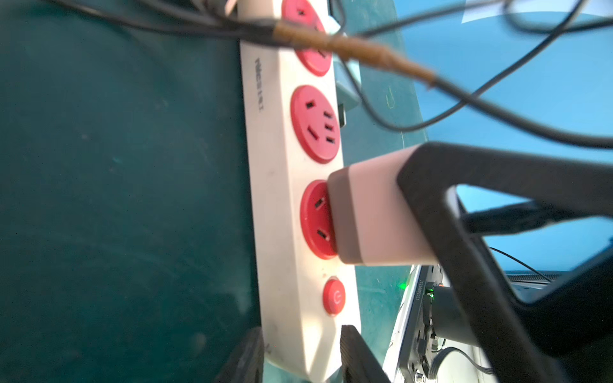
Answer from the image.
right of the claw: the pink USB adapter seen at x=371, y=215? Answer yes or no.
yes

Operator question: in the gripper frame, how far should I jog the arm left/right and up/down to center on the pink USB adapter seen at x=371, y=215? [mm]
right 28 mm; up 44 mm

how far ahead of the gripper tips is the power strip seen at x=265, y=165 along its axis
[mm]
41 mm

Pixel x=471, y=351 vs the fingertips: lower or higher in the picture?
lower

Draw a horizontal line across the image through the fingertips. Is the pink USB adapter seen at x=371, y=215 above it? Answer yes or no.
yes

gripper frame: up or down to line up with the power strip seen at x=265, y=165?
up

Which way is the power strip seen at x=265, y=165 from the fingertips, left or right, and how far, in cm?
left 1.9 cm

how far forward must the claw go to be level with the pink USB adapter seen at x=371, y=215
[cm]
1.5 cm

